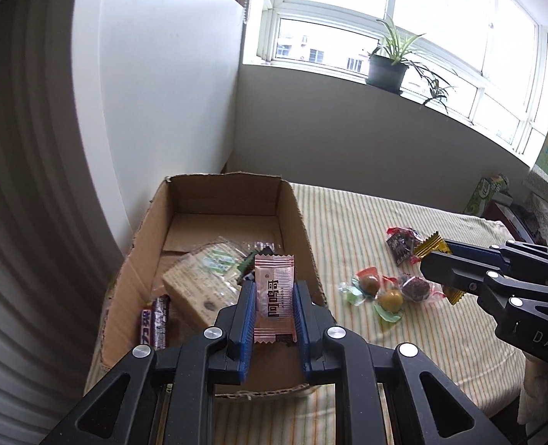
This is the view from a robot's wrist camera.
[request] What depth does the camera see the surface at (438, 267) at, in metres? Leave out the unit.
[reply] 0.112
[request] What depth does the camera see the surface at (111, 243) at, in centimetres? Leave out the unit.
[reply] 21.2
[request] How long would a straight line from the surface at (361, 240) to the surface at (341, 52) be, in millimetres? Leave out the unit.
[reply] 1402
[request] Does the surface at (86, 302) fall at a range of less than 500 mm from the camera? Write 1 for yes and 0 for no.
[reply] 1
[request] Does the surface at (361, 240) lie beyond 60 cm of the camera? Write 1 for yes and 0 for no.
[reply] 0
